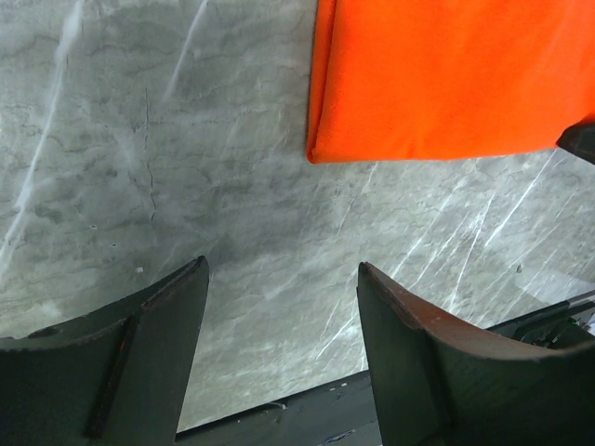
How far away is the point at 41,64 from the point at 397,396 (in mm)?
132

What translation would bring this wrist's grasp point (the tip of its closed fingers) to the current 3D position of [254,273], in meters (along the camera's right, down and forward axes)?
(-0.015, 0.006, 0.029)

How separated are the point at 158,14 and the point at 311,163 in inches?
3.21

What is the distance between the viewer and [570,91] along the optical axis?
0.21 m

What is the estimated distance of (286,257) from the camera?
0.602ft

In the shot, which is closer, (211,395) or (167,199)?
(167,199)

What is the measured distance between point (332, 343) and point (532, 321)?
30.5 cm

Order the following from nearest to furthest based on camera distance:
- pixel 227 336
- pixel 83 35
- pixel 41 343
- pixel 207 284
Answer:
pixel 41 343 < pixel 83 35 < pixel 207 284 < pixel 227 336

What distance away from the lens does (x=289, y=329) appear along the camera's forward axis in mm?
212

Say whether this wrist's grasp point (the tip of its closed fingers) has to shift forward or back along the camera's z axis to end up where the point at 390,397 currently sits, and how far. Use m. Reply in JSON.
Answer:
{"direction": "back", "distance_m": 0.051}

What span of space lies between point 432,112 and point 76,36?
140 millimetres

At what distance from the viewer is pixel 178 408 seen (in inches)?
4.57

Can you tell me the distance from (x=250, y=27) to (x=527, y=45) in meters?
0.14

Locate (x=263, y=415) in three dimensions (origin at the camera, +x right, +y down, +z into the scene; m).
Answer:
(-0.022, 0.126, 0.240)

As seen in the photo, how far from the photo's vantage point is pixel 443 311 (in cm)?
9.4

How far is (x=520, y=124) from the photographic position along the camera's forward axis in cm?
19.9

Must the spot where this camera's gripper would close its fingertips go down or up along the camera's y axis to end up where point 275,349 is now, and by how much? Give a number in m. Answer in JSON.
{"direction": "down", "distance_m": 0.056}

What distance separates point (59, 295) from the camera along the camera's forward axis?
0.14 m

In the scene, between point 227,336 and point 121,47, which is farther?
point 227,336

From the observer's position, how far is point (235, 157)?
0.14 meters

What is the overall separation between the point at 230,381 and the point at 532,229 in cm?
27.3

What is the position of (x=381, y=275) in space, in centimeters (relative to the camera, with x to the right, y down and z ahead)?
(3.0, 1.7, 12.6)

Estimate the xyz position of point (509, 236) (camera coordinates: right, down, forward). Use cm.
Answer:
(17.2, 0.9, 29.1)

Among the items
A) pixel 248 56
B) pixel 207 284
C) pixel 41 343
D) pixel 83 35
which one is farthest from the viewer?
pixel 207 284

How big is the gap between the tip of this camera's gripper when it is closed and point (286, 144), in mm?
52

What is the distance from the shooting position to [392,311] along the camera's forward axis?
0.10m

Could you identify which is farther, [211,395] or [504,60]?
[211,395]
